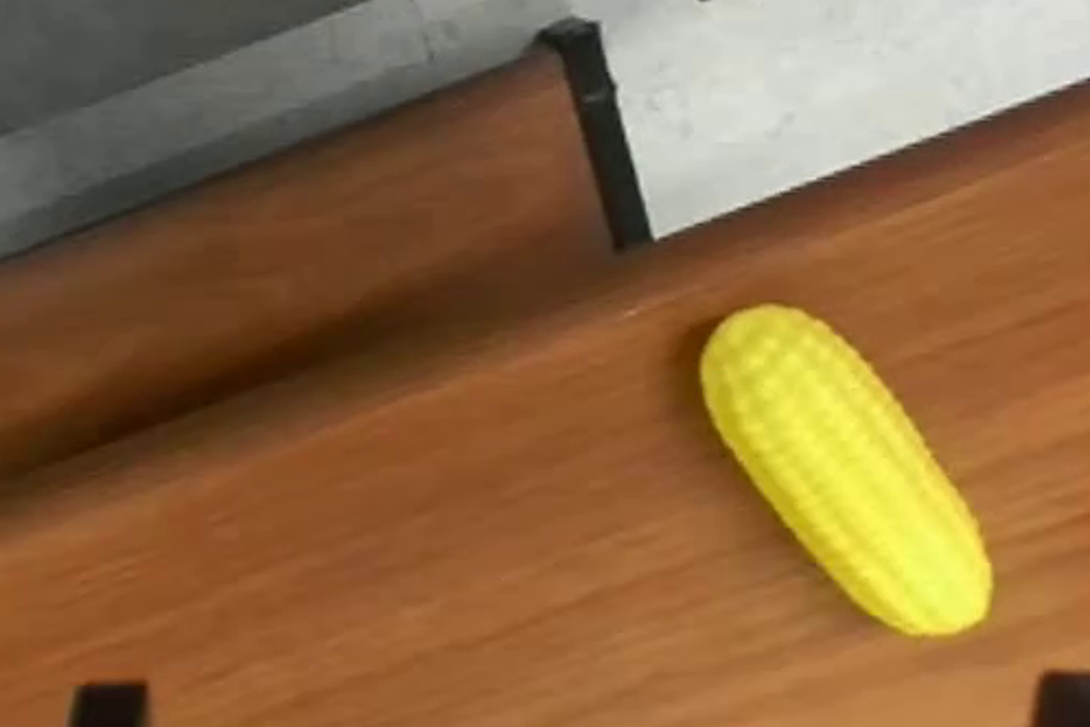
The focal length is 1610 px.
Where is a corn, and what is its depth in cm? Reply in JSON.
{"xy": [808, 417], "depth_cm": 33.6}
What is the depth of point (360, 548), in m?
0.368
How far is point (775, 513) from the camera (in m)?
0.375
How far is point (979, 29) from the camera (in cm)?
117.3
